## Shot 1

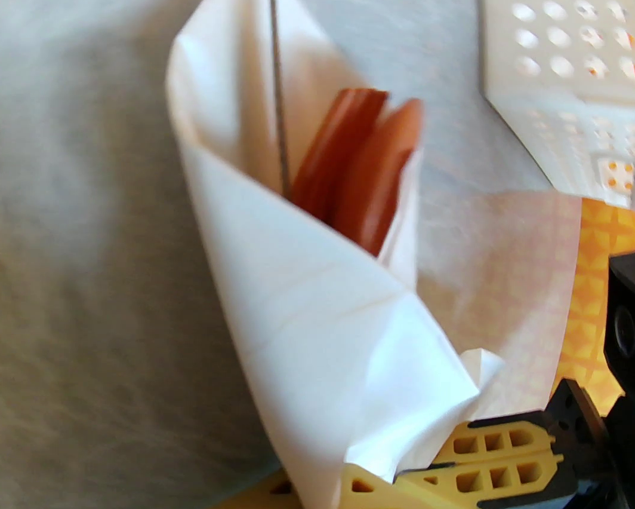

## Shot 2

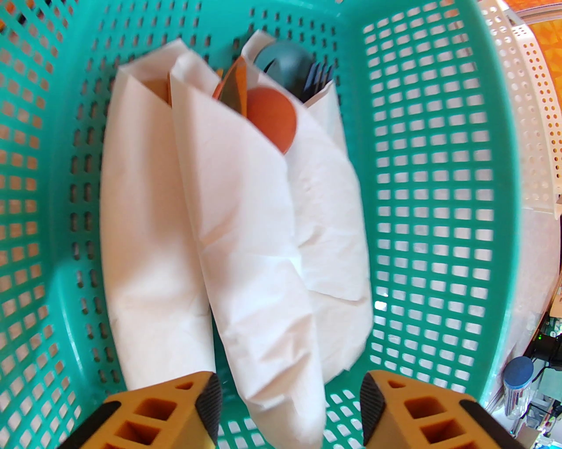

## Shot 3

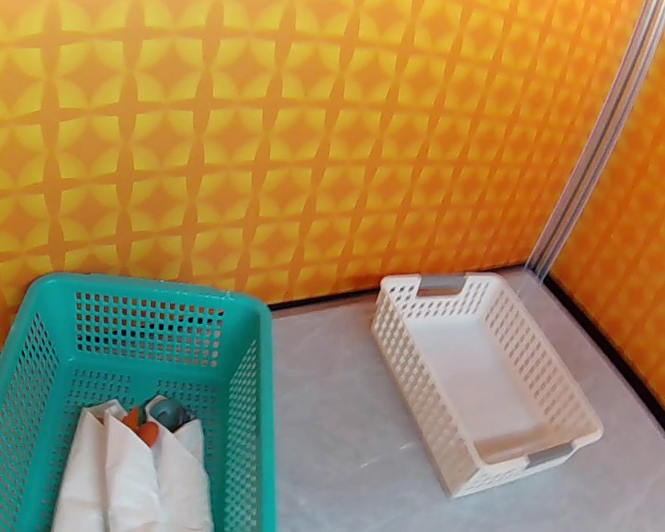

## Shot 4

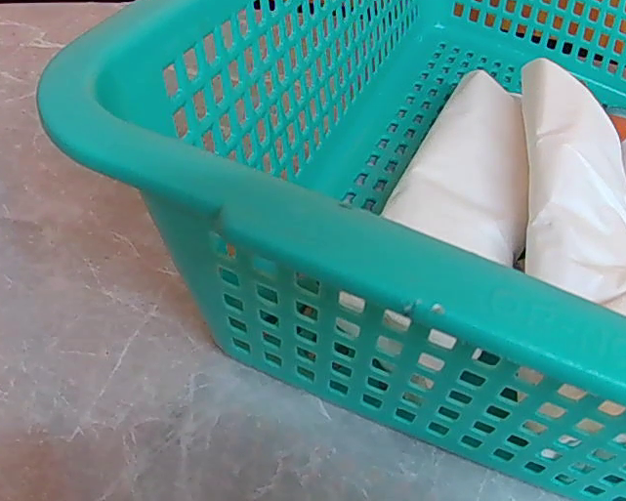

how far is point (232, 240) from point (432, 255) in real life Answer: about 3.5 cm
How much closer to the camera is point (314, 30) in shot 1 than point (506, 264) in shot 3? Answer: 89.7 cm
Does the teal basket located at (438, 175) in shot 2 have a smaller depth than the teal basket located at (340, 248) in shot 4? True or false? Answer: false
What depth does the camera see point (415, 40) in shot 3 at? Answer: about 57.8 cm
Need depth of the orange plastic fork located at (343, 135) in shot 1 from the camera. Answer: about 8.1 cm
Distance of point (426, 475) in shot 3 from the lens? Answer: about 57.5 cm
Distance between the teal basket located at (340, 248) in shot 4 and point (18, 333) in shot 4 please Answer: about 14.9 cm
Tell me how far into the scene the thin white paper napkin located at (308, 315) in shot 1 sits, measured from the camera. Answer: about 6.2 cm
